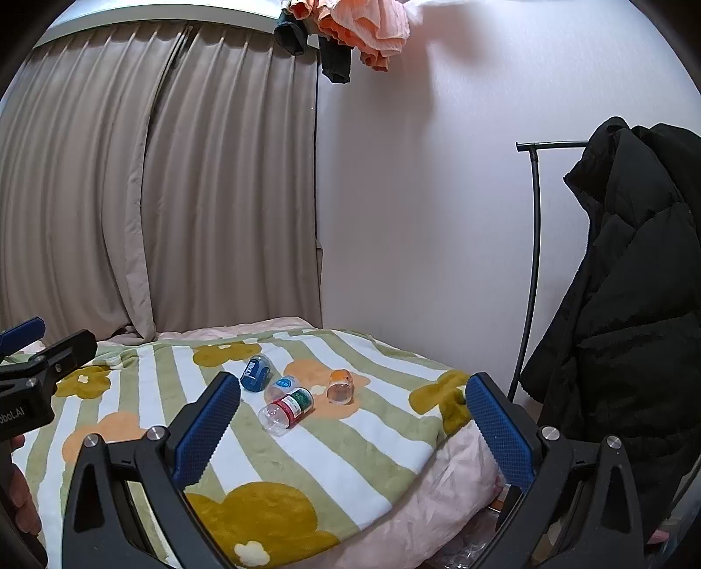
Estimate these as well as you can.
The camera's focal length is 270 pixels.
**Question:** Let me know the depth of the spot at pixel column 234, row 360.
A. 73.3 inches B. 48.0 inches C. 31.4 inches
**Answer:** C

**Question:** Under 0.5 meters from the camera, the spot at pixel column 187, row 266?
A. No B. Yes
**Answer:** A

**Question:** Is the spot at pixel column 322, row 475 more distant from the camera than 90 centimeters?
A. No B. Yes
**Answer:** A

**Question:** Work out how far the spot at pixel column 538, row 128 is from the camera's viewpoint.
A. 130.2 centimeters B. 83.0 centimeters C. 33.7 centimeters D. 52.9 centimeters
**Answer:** D

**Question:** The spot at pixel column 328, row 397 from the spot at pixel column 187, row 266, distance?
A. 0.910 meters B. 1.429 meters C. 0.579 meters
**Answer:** A

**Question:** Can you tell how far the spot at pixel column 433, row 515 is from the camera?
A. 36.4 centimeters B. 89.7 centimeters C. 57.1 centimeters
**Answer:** A

